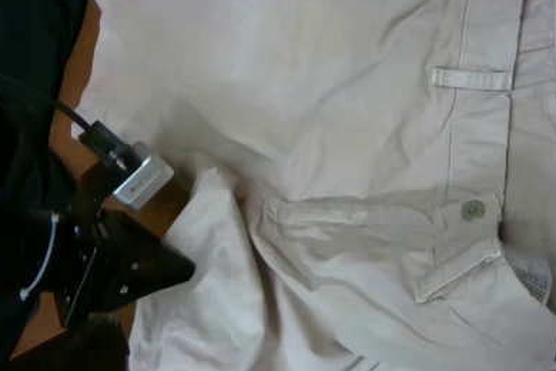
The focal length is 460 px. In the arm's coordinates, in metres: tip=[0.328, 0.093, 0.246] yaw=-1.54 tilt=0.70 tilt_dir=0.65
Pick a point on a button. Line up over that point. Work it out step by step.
Button: at (469, 210)
Where the gripper would land: (477, 273)
Error right in the picture ≈ -0.021 m
Error up in the picture ≈ 0.036 m
Picture right, in the arm's axes = (cos(yaw), sin(yaw)) = (cos(-1.54), sin(-1.54)) = (0.031, -1.000)
Picture up, in the arm's axes = (-sin(yaw), cos(yaw)) = (1.000, 0.031)
Move = error right × picture right + error up × picture up = -0.021 × (0.031, -1.000) + 0.036 × (1.000, 0.031) = (0.035, 0.022) m
New position = tip + move = (0.328, 0.093) + (0.035, 0.022) = (0.363, 0.115) m
Length of the move = √(0.035² + 0.022²) = 0.041 m
Already lined up (within 0.02 m)? 0.041 ≥ 0.02, so no
